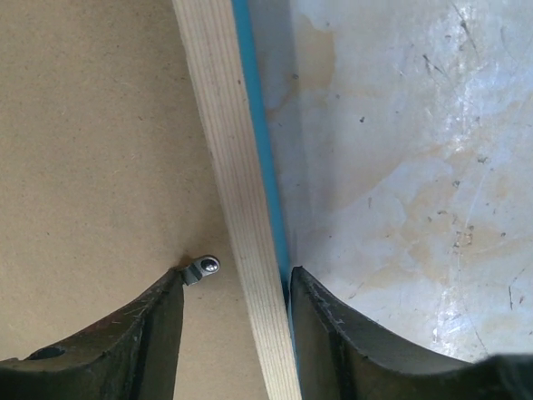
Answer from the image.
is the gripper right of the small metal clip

yes

